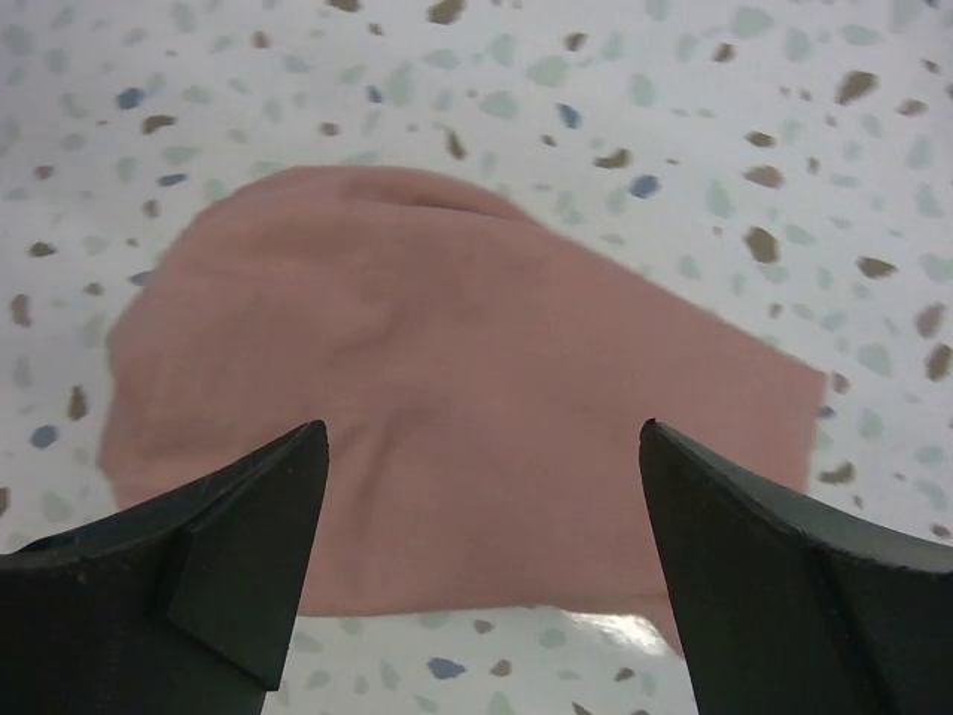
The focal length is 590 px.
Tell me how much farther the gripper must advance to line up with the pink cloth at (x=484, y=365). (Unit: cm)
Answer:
The forward offset of the pink cloth from the gripper's fingertips along the gripper's pointing direction is 10.7 cm.
